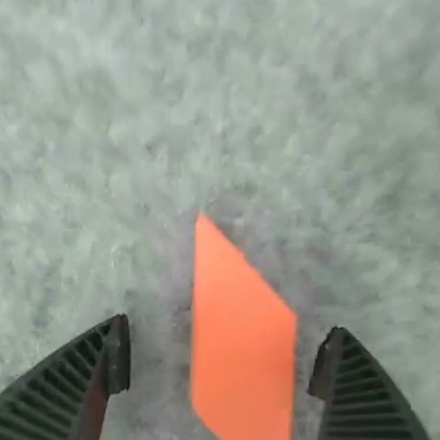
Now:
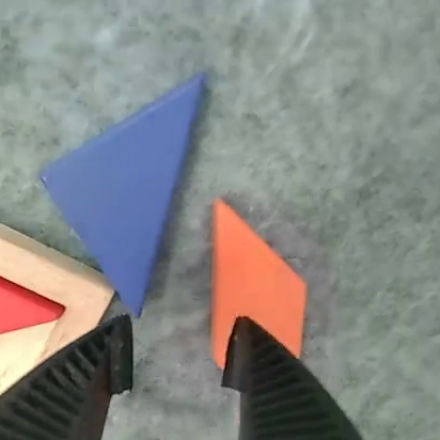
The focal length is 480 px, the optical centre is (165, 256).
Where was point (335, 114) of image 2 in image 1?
out of view
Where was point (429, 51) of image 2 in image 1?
[51, 172]
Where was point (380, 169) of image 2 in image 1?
[46, 293]
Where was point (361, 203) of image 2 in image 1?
[39, 333]
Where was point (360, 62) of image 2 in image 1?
out of view
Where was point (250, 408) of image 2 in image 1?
on the gripper
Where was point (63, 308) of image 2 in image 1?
out of view
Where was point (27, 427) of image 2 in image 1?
on the gripper
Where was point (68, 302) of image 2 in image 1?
out of view
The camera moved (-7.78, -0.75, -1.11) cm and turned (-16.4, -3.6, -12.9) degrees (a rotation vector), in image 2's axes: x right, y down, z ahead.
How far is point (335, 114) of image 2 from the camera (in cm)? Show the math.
Match in image 1: out of view, so can't triangulate
Estimated depth ≈ 12.5 cm
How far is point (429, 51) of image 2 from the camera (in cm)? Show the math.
Match in image 1: (51, 172)
Lens distortion: small
Corrected for the turn = (51, 172) rotated by (16.4, 3.6, 12.9) degrees = (112, -2)
Disparity in x = 112 - 429 = -317 px
Pixels from centre = 112 - 165 = -53 px
Depth = (focal length × move right - pixels from centre × move ahead) / disparity = (480 × (-7.78) - (-53) × (-1.11)) / (-317) = (-3734.4 - 58.83) / (-317) = -3793.23 / (-317) = 12.0 cm
